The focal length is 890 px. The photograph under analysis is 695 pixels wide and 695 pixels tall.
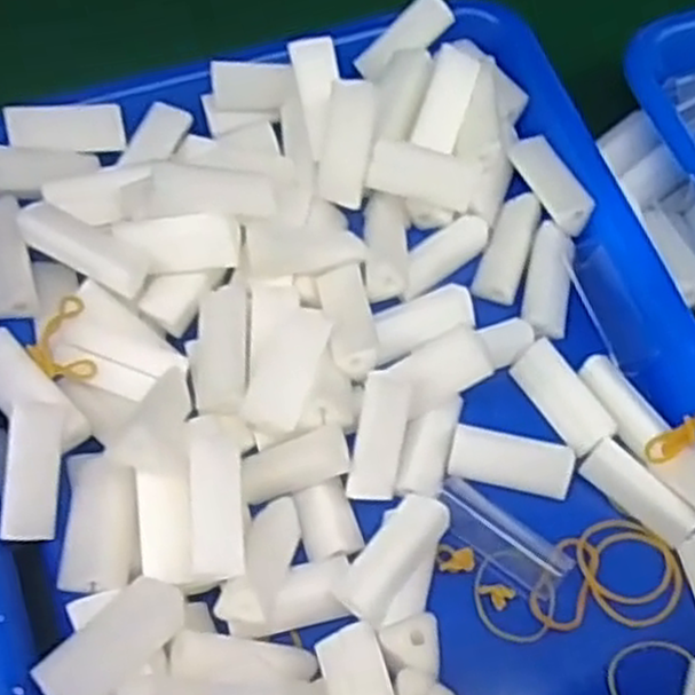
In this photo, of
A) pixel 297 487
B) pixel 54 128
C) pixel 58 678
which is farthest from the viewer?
pixel 54 128

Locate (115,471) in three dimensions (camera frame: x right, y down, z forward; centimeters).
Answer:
(-7.7, 4.1, 29.6)

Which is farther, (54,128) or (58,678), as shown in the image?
(54,128)

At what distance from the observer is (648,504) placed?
0.321 metres

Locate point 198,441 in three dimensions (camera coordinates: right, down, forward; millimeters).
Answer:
(-48, 31, 290)

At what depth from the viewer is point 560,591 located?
310 mm

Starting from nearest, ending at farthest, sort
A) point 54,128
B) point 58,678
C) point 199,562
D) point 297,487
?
point 58,678 → point 199,562 → point 297,487 → point 54,128

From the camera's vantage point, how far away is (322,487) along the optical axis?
0.317m

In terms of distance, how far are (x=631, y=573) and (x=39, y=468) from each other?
0.687 feet

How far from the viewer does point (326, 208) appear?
372 mm

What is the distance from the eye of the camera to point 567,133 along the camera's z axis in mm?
386

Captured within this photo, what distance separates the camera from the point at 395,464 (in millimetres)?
322

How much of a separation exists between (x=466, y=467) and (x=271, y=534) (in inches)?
3.09

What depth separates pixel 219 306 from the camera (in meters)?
0.338

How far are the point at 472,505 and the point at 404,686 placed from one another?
0.082 meters

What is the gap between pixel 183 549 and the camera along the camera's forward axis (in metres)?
0.284

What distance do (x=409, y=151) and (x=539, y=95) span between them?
2.89 inches

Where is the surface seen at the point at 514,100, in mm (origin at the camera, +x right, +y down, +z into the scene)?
(73, -107, 399)

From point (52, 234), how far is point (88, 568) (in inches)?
4.88

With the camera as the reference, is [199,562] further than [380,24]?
No

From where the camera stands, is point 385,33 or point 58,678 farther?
point 385,33

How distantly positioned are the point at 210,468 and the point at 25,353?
79 mm

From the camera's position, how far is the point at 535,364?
34.7cm
